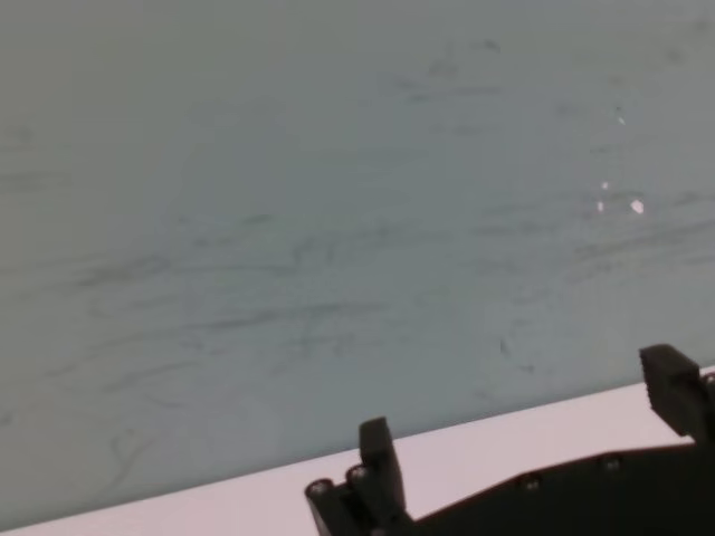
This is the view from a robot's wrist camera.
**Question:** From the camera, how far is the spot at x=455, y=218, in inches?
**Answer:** 17 in

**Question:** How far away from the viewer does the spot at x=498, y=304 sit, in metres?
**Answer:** 0.45 m

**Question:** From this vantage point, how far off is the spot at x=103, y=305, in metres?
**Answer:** 0.40 m

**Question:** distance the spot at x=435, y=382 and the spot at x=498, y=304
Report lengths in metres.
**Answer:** 0.07 m

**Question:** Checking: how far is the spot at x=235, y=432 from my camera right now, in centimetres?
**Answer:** 44 cm

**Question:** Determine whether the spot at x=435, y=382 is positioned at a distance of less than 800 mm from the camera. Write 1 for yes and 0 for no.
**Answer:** 1

